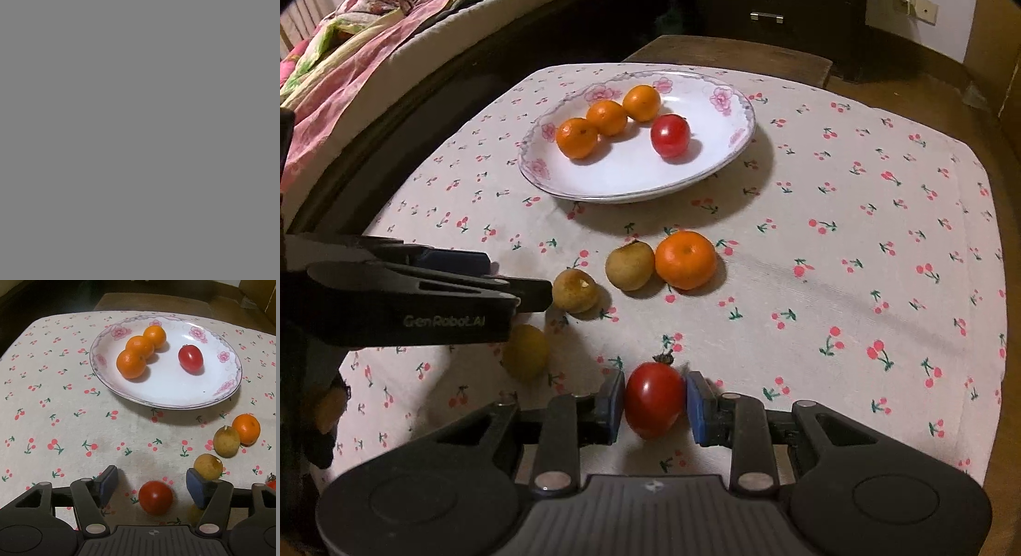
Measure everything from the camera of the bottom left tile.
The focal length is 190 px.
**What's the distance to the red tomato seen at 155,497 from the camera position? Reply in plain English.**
From the lens, the red tomato seen at 155,497 is about 13.9 centimeters away.

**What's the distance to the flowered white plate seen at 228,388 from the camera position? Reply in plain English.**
From the lens, the flowered white plate seen at 228,388 is about 19.1 centimeters away.

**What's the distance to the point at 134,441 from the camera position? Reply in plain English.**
From the lens, the point at 134,441 is about 18.8 centimeters away.

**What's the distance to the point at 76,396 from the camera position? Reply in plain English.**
From the lens, the point at 76,396 is about 21.7 centimeters away.

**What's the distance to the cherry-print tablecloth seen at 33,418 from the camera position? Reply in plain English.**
From the lens, the cherry-print tablecloth seen at 33,418 is about 19.8 centimeters away.

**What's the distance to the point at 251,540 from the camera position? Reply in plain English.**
From the lens, the point at 251,540 is about 4.4 centimeters away.

